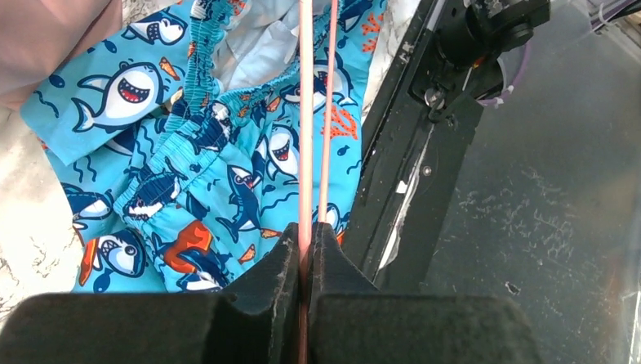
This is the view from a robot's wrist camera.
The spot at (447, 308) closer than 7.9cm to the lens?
Yes
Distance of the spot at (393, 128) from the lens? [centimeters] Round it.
44cm
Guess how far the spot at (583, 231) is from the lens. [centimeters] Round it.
53cm
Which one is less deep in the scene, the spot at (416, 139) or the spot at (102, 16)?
The spot at (102, 16)
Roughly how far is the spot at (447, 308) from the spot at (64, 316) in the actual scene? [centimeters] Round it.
4cm
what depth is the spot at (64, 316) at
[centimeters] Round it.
3cm
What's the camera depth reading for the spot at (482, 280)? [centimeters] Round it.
44cm
